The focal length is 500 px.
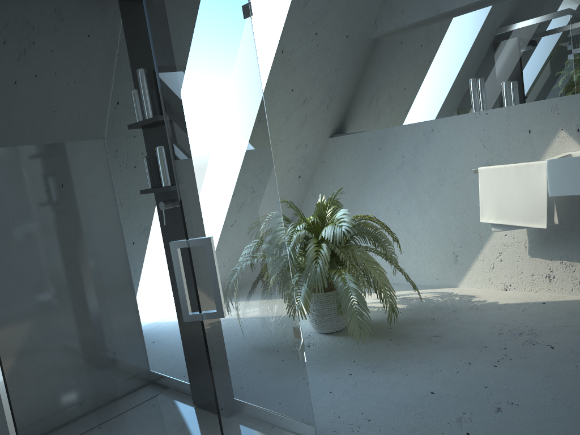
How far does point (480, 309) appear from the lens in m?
3.15

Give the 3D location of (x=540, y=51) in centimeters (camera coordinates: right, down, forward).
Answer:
(155, -103, 312)

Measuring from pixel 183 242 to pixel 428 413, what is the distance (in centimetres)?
158

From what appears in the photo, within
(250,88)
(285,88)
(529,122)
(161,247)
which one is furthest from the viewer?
(285,88)

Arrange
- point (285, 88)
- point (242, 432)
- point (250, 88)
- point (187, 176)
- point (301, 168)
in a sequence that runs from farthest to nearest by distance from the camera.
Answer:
point (301, 168) → point (285, 88) → point (250, 88) → point (242, 432) → point (187, 176)

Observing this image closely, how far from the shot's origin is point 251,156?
1.48 meters

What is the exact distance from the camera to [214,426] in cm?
224

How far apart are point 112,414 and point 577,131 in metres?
3.01

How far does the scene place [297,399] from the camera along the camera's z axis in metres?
1.69

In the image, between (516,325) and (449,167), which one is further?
(449,167)

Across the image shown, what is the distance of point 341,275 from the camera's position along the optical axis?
274 centimetres

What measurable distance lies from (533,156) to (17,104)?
289 cm

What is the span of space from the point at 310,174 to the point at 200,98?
10.8 feet

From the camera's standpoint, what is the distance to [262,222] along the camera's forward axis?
59.7 inches

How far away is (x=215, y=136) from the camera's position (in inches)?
44.9

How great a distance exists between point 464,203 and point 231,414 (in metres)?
2.89

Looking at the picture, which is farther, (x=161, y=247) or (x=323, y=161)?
(x=323, y=161)

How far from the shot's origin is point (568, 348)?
2.44m

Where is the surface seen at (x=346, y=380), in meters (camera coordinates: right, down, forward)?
(0.28, 0.80, 2.47)

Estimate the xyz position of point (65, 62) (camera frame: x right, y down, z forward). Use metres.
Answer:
(-1.02, -0.71, 2.29)

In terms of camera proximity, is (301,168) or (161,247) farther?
(301,168)

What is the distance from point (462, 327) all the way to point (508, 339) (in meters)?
0.30

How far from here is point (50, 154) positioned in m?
2.47
